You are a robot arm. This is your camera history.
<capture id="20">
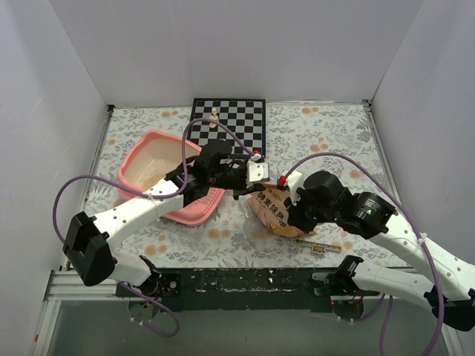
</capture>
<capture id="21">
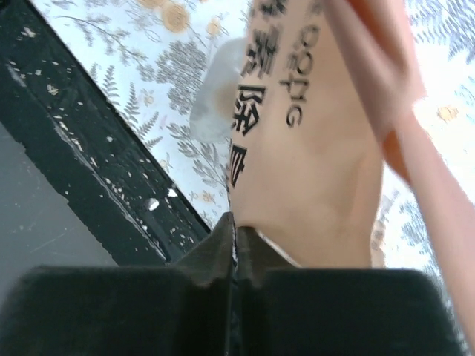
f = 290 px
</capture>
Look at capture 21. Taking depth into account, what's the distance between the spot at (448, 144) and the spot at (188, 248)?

31.1 cm

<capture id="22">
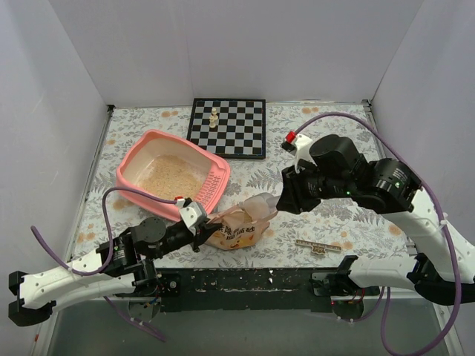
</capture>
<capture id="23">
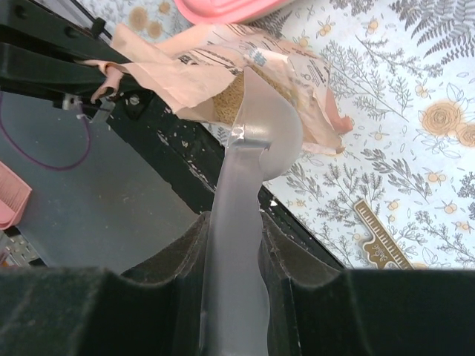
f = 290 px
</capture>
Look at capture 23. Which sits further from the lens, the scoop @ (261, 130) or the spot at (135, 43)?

The spot at (135, 43)

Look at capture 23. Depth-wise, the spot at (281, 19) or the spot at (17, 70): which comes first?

The spot at (17, 70)

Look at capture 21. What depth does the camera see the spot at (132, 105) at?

32.9 cm

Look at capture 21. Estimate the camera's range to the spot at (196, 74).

31.8 cm

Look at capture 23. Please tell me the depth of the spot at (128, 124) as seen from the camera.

54.4 cm

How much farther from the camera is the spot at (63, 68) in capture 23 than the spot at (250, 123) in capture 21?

9.2 cm

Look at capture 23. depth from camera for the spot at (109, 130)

56.1 cm

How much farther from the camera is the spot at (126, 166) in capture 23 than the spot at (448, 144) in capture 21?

25.1 cm

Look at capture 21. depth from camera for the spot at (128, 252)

35.8 cm

